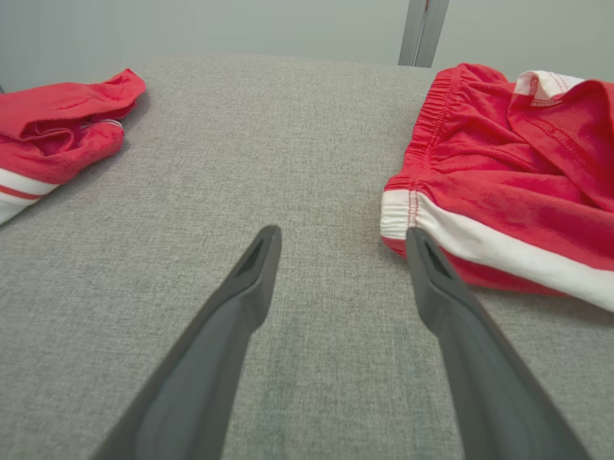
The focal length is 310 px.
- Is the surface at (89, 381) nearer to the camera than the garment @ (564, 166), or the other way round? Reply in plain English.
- Looks like the surface at (89, 381).
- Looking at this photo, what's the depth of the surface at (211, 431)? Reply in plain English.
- It's roughly 65 millimeters from the lens.
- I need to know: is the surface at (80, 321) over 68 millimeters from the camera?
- Yes.
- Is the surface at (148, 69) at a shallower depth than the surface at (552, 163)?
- No.
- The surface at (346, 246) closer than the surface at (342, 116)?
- Yes.
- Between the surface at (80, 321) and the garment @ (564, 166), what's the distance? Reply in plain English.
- Roughly 261 millimeters in a straight line.
